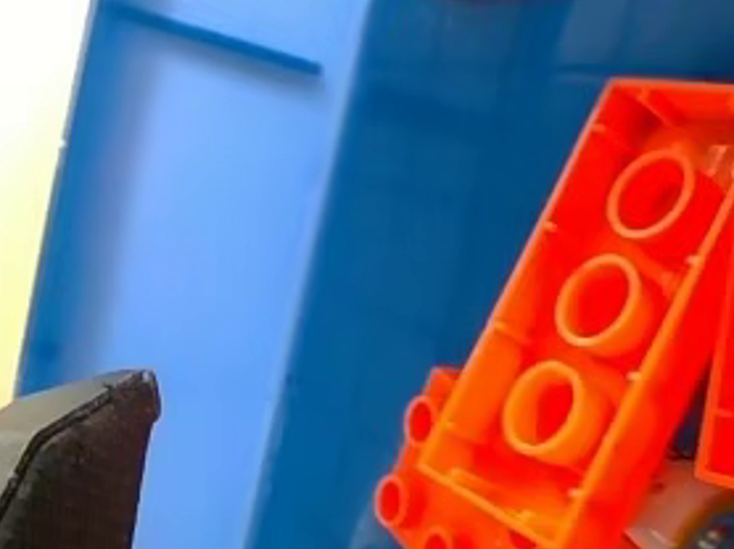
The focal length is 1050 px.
Distance of the spot at x=17, y=473 relative to the spot at x=468, y=418? (Unit: cm)
9.9 cm
Compute the depth of the spot at x=687, y=333 in camera coordinates. (Unit: cm)
13.6 cm
For this photo, is the spot at x=151, y=415 or the spot at x=389, y=244 closer to the camera?
The spot at x=151, y=415
what depth is the spot at x=17, y=473 at
(Unit: cm)
7.3 cm
Looking at this photo, what's the depth of the spot at x=634, y=312? (Unit: cm)
14.1 cm
From where this photo was taken, how far away is the spot at x=534, y=238? (Unit: cm)
16.0 cm
